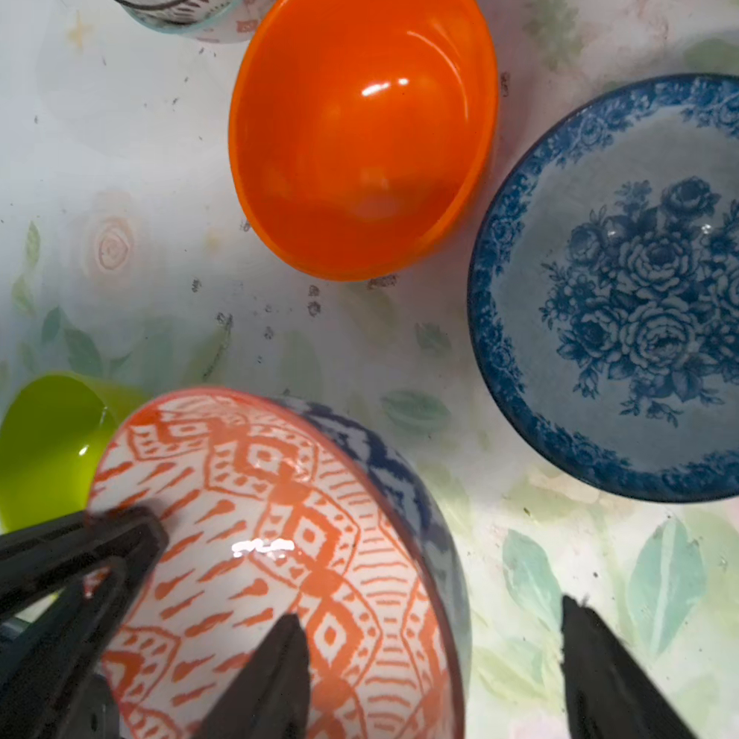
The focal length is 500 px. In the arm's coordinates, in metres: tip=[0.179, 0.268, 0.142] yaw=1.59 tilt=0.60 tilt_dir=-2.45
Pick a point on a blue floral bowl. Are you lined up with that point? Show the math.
Blue floral bowl: at (687, 304)
Where the gripper would land if lowered vertically: (549, 469)
Error right in the picture ≈ 0.051 m
Error up in the picture ≈ 0.065 m
Picture right, in the arm's axes = (cos(yaw), sin(yaw)) = (cos(1.59), sin(1.59)) = (-0.019, 1.000)
Picture up, in the arm's axes = (-sin(yaw), cos(yaw)) = (-1.000, -0.019)
Move = error right · picture right + error up · picture up = 0.051 · (-0.019, 1.000) + 0.065 · (-1.000, -0.019) = (-0.066, 0.050) m
Target = tip + move = (0.179, 0.268) + (-0.066, 0.050) = (0.113, 0.318) m
Distance to move = √((-0.066)² + 0.050²) = 0.083 m
Lined up (within 0.02 m)? 0.083 ≥ 0.02, so no
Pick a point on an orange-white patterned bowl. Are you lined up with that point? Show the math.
Orange-white patterned bowl: at (284, 528)
Where the gripper would land if lowered vertically: (549, 469)
Error right in the picture ≈ -0.061 m
Error up in the picture ≈ -0.001 m
Picture right, in the arm's axes = (cos(yaw), sin(yaw)) = (cos(1.59), sin(1.59)) = (-0.019, 1.000)
Picture up, in the arm's axes = (-sin(yaw), cos(yaw)) = (-1.000, -0.019)
Move = error right · picture right + error up · picture up = -0.061 · (-0.019, 1.000) + (-0.001) · (-1.000, -0.019) = (0.002, -0.061) m
Target = tip + move = (0.179, 0.268) + (0.002, -0.061) = (0.181, 0.207) m
Distance to move = √(0.002² + (-0.061)²) = 0.061 m
Lined up (within 0.02 m)? 0.061 ≥ 0.02, so no
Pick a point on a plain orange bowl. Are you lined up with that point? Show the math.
Plain orange bowl: at (368, 83)
Where the gripper would land if lowered vertically: (549, 469)
Error right in the picture ≈ -0.074 m
Error up in the picture ≈ 0.156 m
Picture right, in the arm's axes = (cos(yaw), sin(yaw)) = (cos(1.59), sin(1.59)) = (-0.019, 1.000)
Picture up, in the arm's axes = (-sin(yaw), cos(yaw)) = (-1.000, -0.019)
Move = error right · picture right + error up · picture up = -0.074 · (-0.019, 1.000) + 0.156 · (-1.000, -0.019) = (-0.155, -0.077) m
Target = tip + move = (0.179, 0.268) + (-0.155, -0.077) = (0.024, 0.191) m
Distance to move = √((-0.155)² + (-0.077)²) = 0.173 m
Lined up (within 0.02 m)? 0.173 ≥ 0.02, so no
